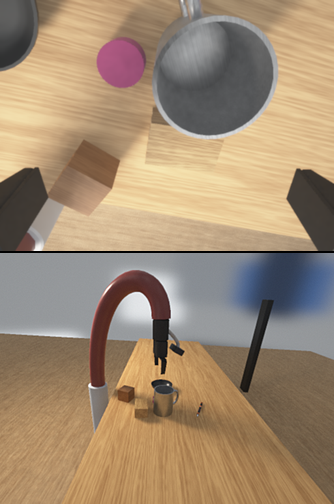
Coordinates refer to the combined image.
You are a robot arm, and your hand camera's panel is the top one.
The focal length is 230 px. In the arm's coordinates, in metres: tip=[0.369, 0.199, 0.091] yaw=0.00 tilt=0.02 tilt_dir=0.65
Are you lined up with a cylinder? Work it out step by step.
Cylinder: pixel (121, 62)
Spot straight below the gripper: (164, 71)
Gap right in the image ≈ -0.042 m
Gap up in the image ≈ 0.014 m
Image right, in the arm's axes = (cos(yaw), sin(yaw)) = (cos(0.00), sin(0.00)) = (1.000, 0.000)
Image up, in the arm's axes = (-sin(yaw), cos(yaw)) = (0.000, 1.000)
Move = gap right × image right + gap up × image up = -0.042 × (1.000, 0.000) + 0.014 × (0.000, 1.000) = (-0.042, 0.014) m
Goal = tip + move = (0.369, 0.199) + (-0.042, 0.014) = (0.327, 0.213) m
Length of the move = √((-0.042)² + 0.014²) = 0.044 m
Lined up (within 0.02 m)? 0.044 ≥ 0.02, so no
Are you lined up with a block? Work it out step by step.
Block: pixel (179, 147)
Spot straight below the gripper: (164, 71)
Gap right in the image ≈ 0.015 m
Gap up in the image ≈ -0.073 m
Image right, in the arm's axes = (cos(yaw), sin(yaw)) = (cos(0.00), sin(0.00)) = (1.000, 0.000)
Image up, in the arm's axes = (-sin(yaw), cos(yaw)) = (0.000, 1.000)
Move = gap right × image right + gap up × image up = 0.015 × (1.000, 0.000) + (-0.073) × (0.000, 1.000) = (0.015, -0.073) m
Goal = tip + move = (0.369, 0.199) + (0.015, -0.073) = (0.384, 0.126) m
Length of the move = √(0.015² + (-0.073)²) = 0.075 m
Lined up (within 0.02 m)? 0.075 ≥ 0.02, so no
